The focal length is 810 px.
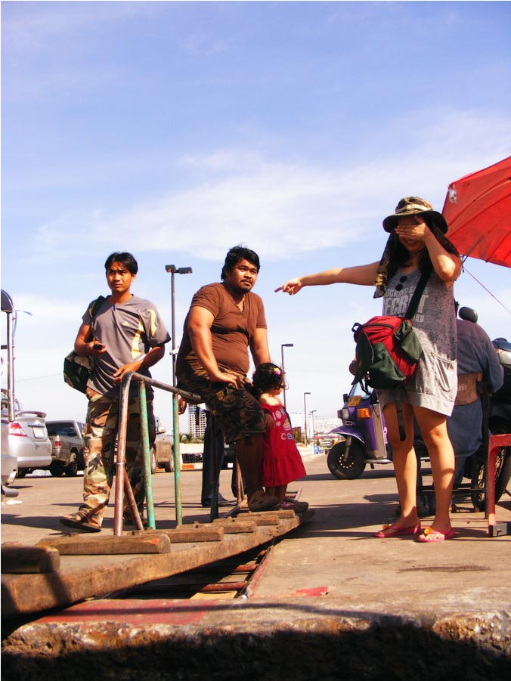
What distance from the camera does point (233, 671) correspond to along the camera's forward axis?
7.33ft

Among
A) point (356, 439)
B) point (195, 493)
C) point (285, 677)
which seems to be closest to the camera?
point (285, 677)

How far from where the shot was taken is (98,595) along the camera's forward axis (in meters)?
2.52

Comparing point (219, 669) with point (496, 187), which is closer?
point (219, 669)

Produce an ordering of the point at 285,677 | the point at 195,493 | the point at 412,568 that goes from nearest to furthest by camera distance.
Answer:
1. the point at 285,677
2. the point at 412,568
3. the point at 195,493

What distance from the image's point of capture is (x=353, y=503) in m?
7.41

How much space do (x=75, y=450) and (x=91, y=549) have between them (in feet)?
70.6

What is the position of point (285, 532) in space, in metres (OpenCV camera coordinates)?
(0.18, 1.14, 4.78)

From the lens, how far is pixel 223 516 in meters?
6.00

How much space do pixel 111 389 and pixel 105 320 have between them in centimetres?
53

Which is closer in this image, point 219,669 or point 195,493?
point 219,669

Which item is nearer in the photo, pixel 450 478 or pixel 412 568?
pixel 412 568

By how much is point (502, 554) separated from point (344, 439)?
30.6 feet

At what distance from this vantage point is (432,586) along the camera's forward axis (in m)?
3.03

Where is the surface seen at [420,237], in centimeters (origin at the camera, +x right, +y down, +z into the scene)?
(99, -62, 484)

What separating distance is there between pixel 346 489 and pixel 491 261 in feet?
12.4

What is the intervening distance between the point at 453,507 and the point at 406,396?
1967 millimetres

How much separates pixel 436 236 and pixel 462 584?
2465 mm

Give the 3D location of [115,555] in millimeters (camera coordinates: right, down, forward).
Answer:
(-488, 750, 2809)

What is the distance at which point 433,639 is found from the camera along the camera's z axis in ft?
7.14

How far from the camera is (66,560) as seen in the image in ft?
8.85

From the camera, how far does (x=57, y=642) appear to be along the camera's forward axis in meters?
2.26

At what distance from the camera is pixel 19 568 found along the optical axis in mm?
2299
